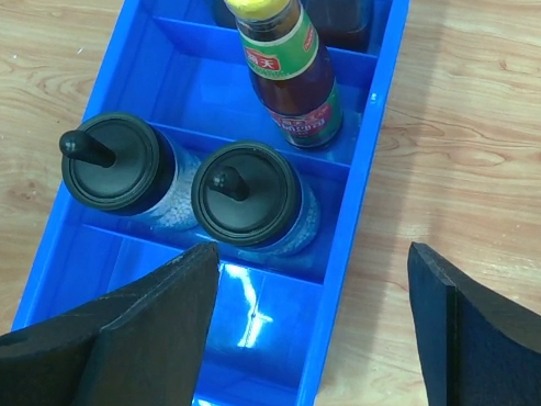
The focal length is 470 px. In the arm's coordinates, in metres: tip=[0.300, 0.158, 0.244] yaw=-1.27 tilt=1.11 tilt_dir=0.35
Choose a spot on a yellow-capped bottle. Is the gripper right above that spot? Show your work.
Yellow-capped bottle: at (281, 53)
Going straight down, the gripper lands at: (344, 281)
Gap right in the picture ≈ -0.026 m
Gap up in the picture ≈ 0.111 m
Picture right, in the arm's axes = (cos(yaw), sin(yaw)) = (cos(-1.27), sin(-1.27)) = (0.296, -0.955)
Picture up, in the arm's axes = (-sin(yaw), cos(yaw)) = (0.955, 0.296)
Move = gap right × picture right + gap up × picture up = -0.026 × (0.296, -0.955) + 0.111 × (0.955, 0.296) = (0.098, 0.058) m
New position = tip + move = (0.300, 0.158) + (0.098, 0.058) = (0.398, 0.216) m
Length of the move = √(0.098² + 0.058²) = 0.114 m
Lined up (within 0.02 m)? 0.114 ≥ 0.02, so no
